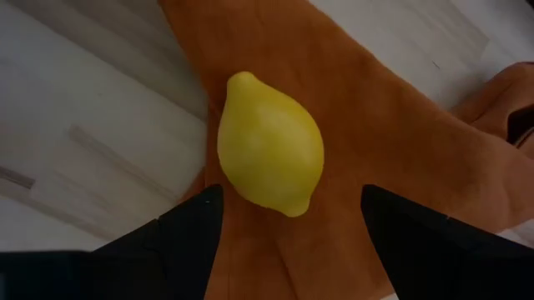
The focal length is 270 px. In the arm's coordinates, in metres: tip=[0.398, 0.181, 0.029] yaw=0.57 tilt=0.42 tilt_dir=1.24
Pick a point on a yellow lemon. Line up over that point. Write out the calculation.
Yellow lemon: pixel (269, 156)
Where the gripper would land: (293, 199)
Error right in the image ≈ -0.012 m
Error up in the image ≈ 0.018 m
Image right, in the arm's axes = (cos(yaw), sin(yaw)) = (cos(0.57), sin(0.57)) = (0.842, 0.540)
Image up, in the arm's axes = (-sin(yaw), cos(yaw)) = (-0.540, 0.842)
Move = error right × image right + error up × image up = -0.012 × (0.842, 0.540) + 0.018 × (-0.540, 0.842) = (-0.020, 0.009) m
Target = tip + move = (0.398, 0.181) + (-0.020, 0.009) = (0.378, 0.190) m
Length of the move = √((-0.020)² + 0.009²) = 0.022 m
Lined up already (within 0.02 m)? 0.022 ≥ 0.02, so no
